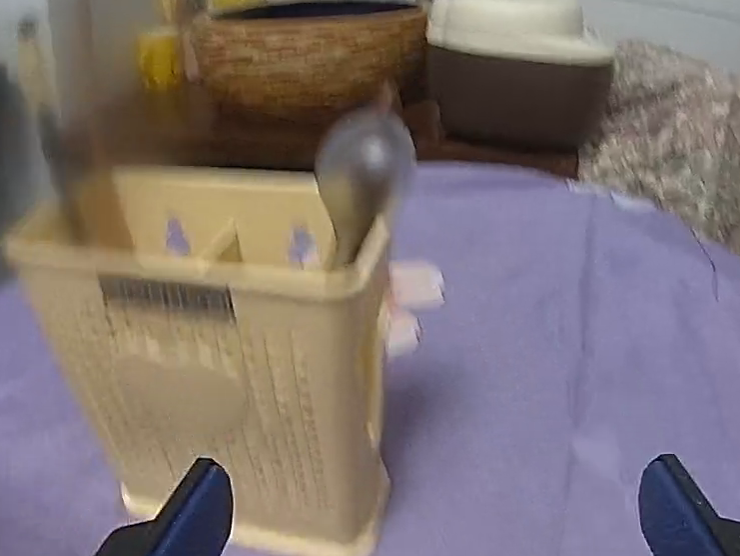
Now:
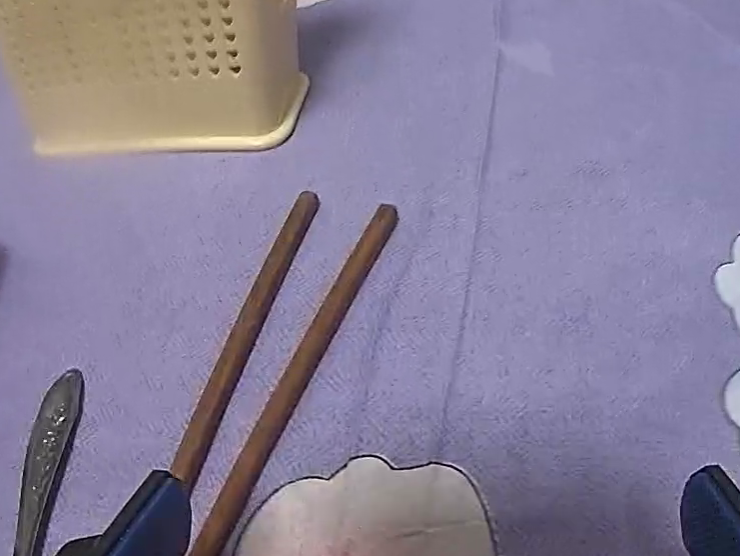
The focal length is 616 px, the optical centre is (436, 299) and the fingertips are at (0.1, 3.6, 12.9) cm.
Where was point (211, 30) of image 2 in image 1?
[301, 467]
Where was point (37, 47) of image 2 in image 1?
[127, 434]
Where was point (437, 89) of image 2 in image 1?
[510, 499]
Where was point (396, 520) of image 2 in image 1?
out of view
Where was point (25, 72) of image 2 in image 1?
[114, 445]
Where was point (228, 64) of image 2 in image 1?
[318, 502]
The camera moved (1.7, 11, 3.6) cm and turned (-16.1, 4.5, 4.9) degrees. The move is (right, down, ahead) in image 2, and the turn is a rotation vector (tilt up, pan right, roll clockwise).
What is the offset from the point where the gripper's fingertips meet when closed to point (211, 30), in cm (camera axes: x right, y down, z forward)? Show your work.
Match in image 1: (301, 467)
Lens distortion: too large to triangulate
Estimated depth ≈ 20.5 cm
Right of the camera ≈ -8.5 cm
Down from the camera ≈ -10.1 cm
From the fingertips = (right, down, depth) − fingertips = (-8.5, -10.1, 20.5) − (0.1, 3.6, 12.9) = (-8.6, -13.7, 7.6) cm
If I closed now, would that point be between the fingertips? no
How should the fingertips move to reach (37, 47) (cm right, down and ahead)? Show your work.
Match in image 1: (127, 434)
Lens distortion: too large to triangulate
Estimated depth ≈ 20.2 cm
Right of the camera ≈ -16.7 cm
Down from the camera ≈ -10.5 cm
From the fingertips = (right, down, depth) − fingertips = (-16.7, -10.5, 20.2) − (0.1, 3.6, 12.9) = (-16.8, -14.1, 7.3) cm
If I closed now, would that point be between the fingertips? no
